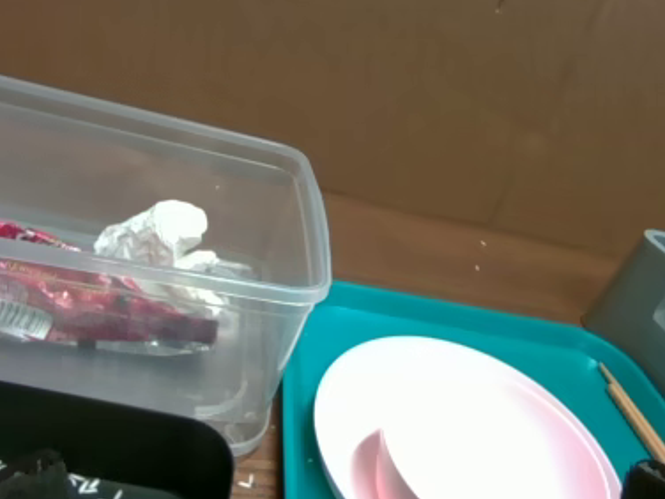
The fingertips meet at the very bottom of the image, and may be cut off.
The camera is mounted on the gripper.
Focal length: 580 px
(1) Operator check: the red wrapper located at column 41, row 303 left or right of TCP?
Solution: Left, no doubt.
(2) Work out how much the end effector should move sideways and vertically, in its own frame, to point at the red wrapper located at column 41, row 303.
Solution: Move 126 millimeters to the left and 40 millimeters down.
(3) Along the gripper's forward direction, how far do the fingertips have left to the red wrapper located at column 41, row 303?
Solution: That'd be 135 millimeters.
